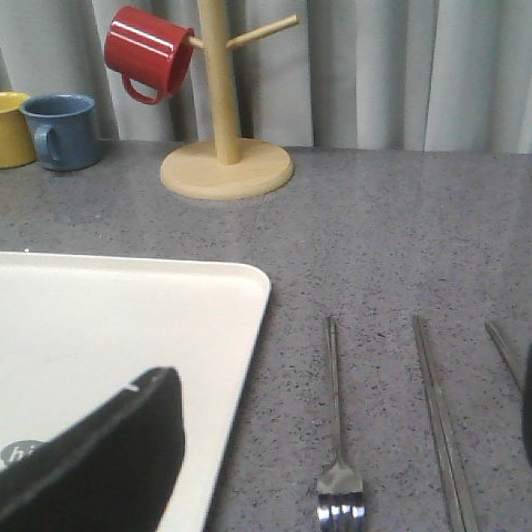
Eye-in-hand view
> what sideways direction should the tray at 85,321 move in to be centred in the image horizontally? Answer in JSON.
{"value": "right"}
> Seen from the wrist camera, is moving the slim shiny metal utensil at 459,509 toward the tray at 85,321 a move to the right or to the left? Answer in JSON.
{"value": "left"}
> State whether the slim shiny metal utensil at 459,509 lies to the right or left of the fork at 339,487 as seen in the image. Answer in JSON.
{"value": "right"}
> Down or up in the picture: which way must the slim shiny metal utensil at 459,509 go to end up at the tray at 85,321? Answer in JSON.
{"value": "up"}
